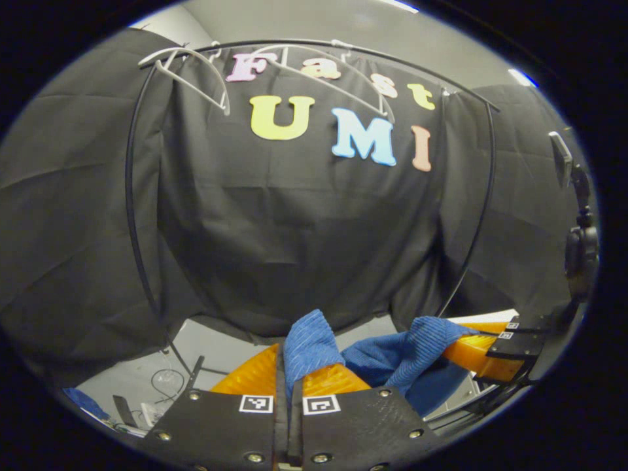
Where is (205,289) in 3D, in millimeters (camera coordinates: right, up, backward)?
(-553, -319, -938)

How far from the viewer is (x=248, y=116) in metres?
0.80

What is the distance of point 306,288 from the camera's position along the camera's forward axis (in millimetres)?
937

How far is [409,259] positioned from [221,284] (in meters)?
0.95

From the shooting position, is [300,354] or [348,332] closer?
[300,354]

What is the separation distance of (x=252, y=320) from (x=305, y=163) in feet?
2.98

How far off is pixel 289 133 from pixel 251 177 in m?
0.29

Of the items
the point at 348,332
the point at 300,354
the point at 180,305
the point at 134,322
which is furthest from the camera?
the point at 348,332

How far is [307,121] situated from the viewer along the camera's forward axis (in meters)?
0.82

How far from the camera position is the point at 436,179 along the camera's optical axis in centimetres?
90.7

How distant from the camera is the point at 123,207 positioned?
0.67 metres

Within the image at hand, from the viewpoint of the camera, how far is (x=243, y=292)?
938 millimetres

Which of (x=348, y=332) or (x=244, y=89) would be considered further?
(x=348, y=332)

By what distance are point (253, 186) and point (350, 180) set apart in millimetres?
416

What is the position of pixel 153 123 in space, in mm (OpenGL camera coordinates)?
(-822, 698, -712)

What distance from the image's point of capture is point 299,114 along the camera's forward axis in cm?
82.6

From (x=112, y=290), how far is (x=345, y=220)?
1.12 meters

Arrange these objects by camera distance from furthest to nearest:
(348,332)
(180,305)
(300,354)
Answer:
1. (348,332)
2. (180,305)
3. (300,354)

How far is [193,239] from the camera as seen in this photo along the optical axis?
869 mm

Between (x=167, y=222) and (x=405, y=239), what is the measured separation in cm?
118.5

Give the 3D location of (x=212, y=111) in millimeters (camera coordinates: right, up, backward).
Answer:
(-481, 722, -788)

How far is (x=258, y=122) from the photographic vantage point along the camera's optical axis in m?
0.82

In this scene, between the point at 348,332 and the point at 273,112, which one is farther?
the point at 348,332
